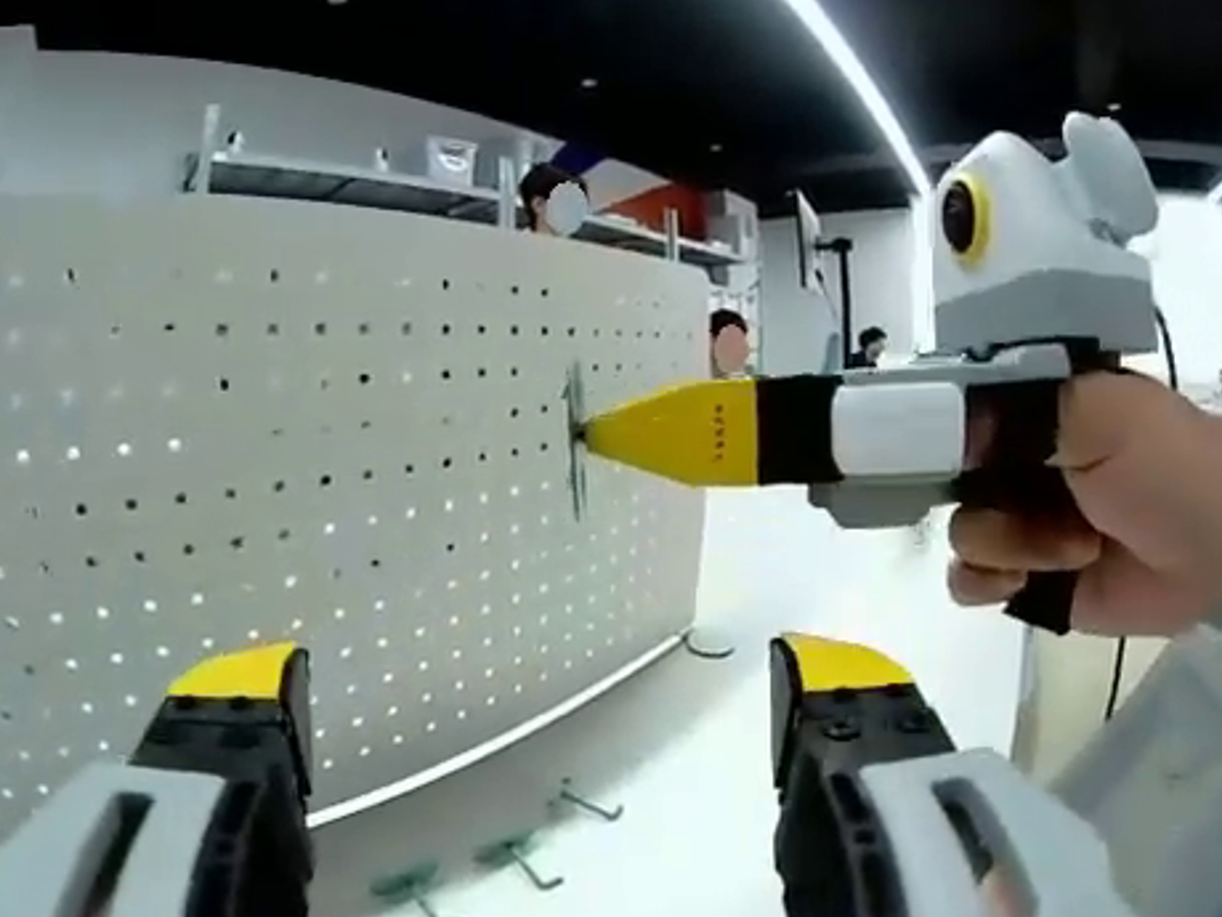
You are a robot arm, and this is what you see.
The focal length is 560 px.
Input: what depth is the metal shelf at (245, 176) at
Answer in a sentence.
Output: Judging by eye, the metal shelf at (245, 176) is 2015 millimeters from the camera.
